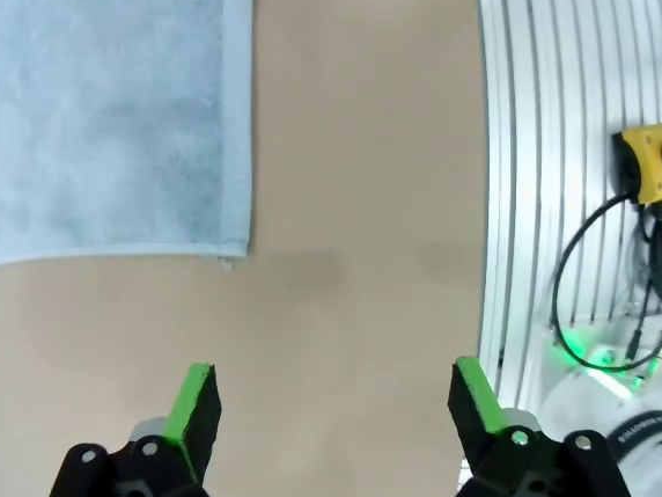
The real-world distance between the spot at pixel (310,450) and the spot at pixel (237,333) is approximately 0.110 metres.
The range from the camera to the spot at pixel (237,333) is 0.277 metres.
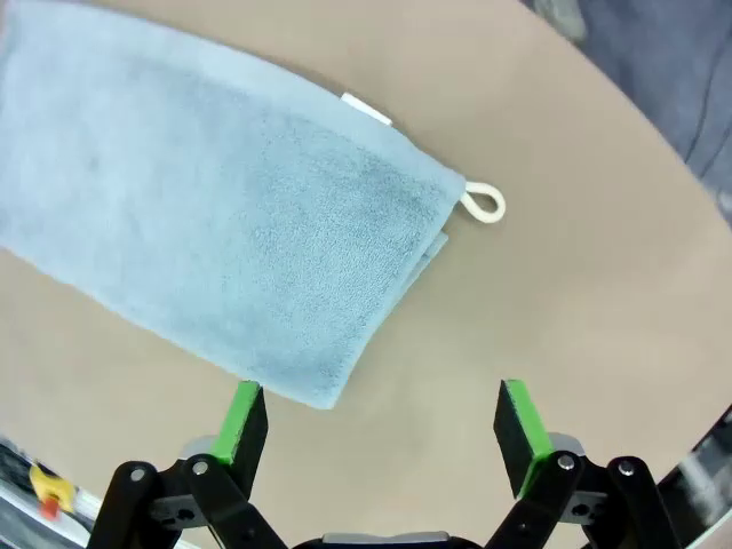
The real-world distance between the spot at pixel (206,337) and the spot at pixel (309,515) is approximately 0.211 metres.
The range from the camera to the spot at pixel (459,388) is 0.295 metres.
